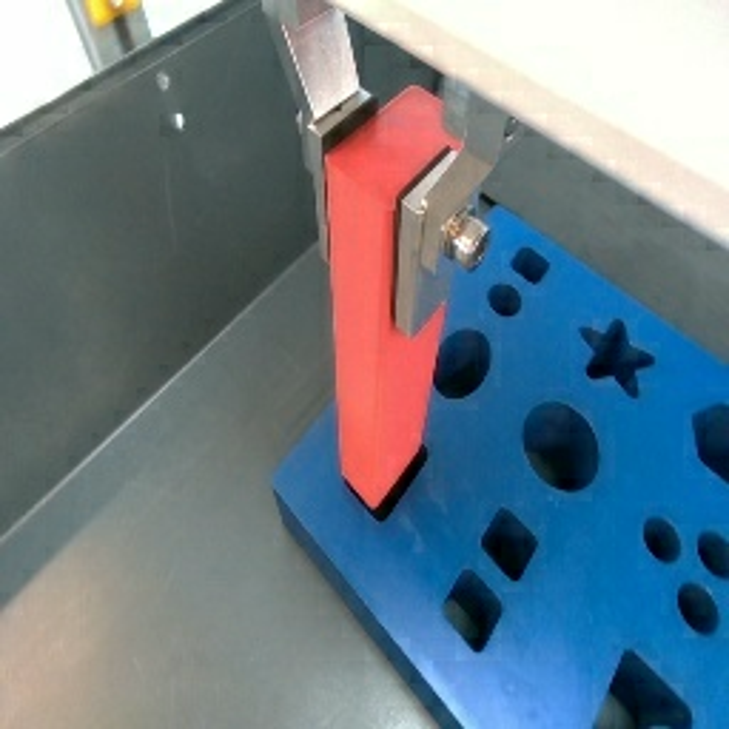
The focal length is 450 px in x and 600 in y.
distance camera the bar at x=383, y=314
Roughly is fine. About 5 in
What's the 3D distance the bar at x=383, y=314 to pixel x=457, y=562? Roughly is fine. About 5 in
the depth at pixel x=542, y=368? Roughly is fine. About 11 in
How far into the scene is pixel x=266, y=143, counting from the camera? Roughly is fine. About 13 in
What's the distance from my viewpoint to pixel x=613, y=471? Roughly is fine. About 10 in
Is the distance from the camera to pixel x=354, y=206 smaller than the distance from the camera to pixel x=291, y=627? Yep
